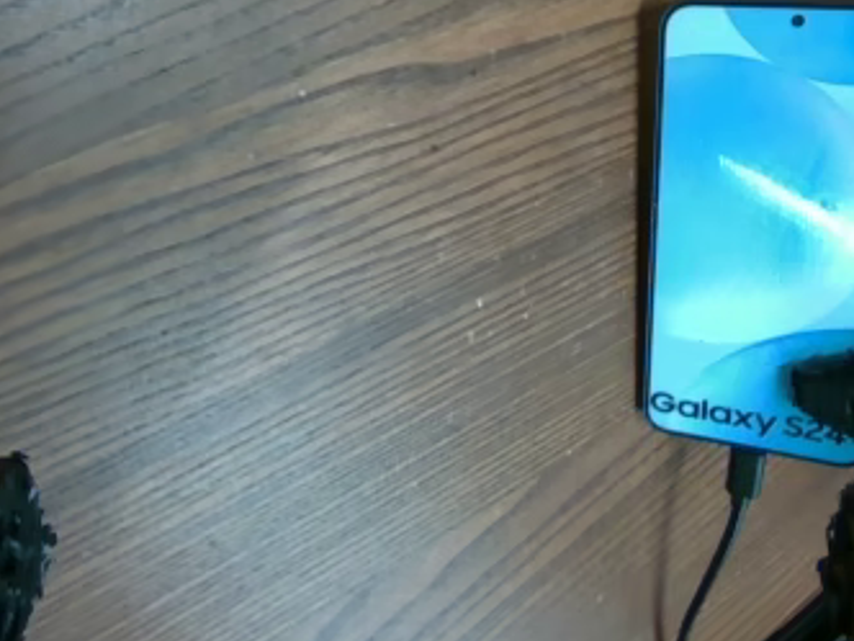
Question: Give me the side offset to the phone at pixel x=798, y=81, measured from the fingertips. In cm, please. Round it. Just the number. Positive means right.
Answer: 10

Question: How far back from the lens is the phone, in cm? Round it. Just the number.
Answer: 24

